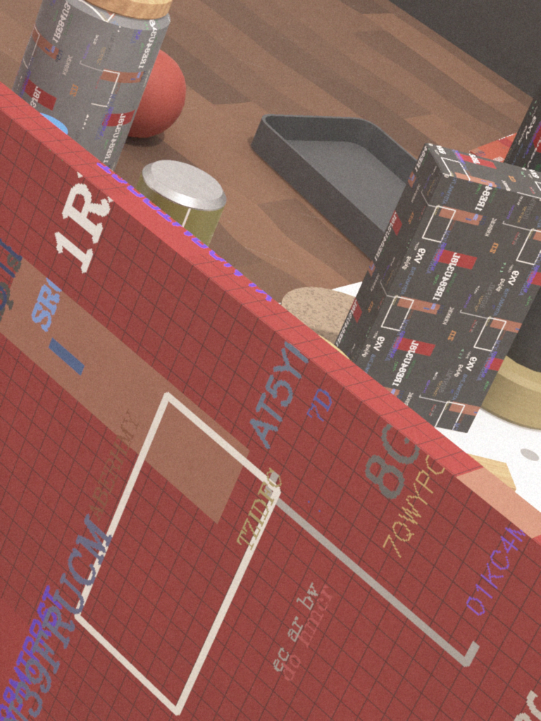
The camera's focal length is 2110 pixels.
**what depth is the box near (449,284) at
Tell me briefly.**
That's 1.33 metres.

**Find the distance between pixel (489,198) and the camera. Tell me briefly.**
That's 1.30 metres.

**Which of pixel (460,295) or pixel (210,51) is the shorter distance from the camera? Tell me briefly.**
Pixel (460,295) is closest.

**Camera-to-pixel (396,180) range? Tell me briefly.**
It's 1.72 metres away.

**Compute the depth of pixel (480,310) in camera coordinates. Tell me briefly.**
Maybe 1.35 metres.

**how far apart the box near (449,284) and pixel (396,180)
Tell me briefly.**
Around 0.40 metres.

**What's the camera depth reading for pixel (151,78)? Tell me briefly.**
Its depth is about 1.57 metres.

